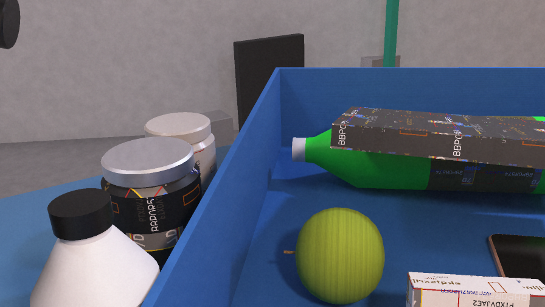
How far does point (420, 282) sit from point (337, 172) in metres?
0.267

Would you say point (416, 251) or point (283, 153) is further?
point (283, 153)

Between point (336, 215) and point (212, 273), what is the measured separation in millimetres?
107

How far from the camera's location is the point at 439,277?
0.320m

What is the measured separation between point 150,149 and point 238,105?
240.0 centimetres

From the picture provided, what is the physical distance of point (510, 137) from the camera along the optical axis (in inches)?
15.01

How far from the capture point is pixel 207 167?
1.594 feet

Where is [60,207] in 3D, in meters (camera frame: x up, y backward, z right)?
(-0.027, -0.239, -0.105)

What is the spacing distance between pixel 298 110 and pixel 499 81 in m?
0.270

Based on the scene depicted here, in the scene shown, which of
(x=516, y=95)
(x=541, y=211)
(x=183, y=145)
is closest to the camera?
(x=183, y=145)

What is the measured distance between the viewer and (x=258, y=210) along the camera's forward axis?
20.81 inches

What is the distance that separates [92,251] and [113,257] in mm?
11

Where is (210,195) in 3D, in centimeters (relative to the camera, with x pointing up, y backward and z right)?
(-2.9, -33.7, -4.3)

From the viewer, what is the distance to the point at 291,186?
23.64 inches

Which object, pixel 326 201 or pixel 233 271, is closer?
pixel 233 271

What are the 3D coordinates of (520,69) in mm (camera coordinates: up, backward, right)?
(109, -632, 323)

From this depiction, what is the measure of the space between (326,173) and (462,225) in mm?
184

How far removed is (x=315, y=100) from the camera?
0.687 meters

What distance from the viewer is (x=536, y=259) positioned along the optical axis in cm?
43.6

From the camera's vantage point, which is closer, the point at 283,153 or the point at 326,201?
the point at 326,201

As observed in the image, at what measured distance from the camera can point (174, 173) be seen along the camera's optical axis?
36.6 centimetres

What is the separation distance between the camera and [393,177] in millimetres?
546

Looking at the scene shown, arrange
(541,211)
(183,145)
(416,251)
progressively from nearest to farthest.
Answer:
1. (183,145)
2. (416,251)
3. (541,211)
